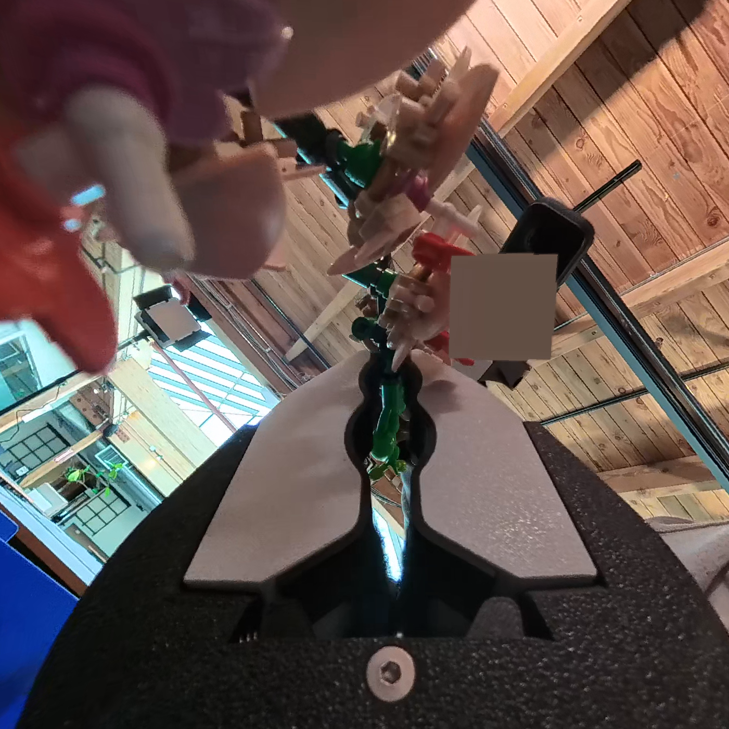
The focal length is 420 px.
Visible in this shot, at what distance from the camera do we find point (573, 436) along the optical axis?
10.733ft

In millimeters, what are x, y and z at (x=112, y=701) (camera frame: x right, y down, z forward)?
(-30, 41, 51)

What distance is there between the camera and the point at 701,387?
2.49 metres

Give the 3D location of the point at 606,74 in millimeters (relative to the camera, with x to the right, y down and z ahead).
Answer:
(1164, -1378, 2001)

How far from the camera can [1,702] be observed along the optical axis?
0.837 feet

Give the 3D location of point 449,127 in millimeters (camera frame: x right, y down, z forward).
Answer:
(17, -45, 83)

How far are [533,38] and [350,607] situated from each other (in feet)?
9.02

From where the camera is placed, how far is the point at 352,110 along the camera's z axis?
10.231 ft

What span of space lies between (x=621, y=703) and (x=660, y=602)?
1.9cm

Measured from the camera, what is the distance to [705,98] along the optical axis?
181.9cm

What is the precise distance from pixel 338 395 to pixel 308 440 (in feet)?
0.06

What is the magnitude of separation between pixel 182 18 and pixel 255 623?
0.08 meters

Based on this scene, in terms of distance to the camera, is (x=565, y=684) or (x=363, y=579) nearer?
(x=565, y=684)

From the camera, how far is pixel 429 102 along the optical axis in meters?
0.08

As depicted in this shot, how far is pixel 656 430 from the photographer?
2776 mm

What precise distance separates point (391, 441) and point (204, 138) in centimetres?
9.3

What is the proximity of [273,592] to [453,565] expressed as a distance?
0.03 metres

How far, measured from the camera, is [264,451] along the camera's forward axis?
0.09 metres

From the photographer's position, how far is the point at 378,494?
175.29 inches

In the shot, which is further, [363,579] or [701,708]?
[363,579]
